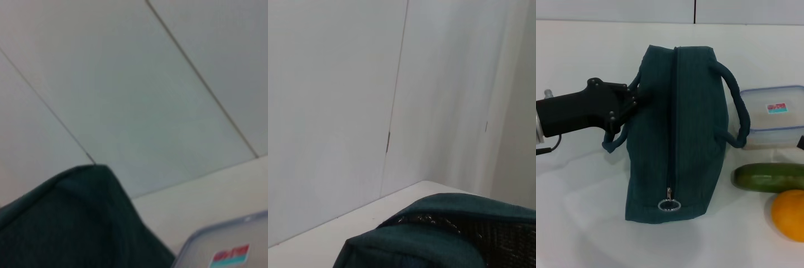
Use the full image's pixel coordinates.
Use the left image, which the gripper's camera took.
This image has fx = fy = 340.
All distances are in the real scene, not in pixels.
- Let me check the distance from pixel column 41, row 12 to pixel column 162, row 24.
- ~217 mm.
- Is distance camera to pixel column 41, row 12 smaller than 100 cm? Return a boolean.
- True
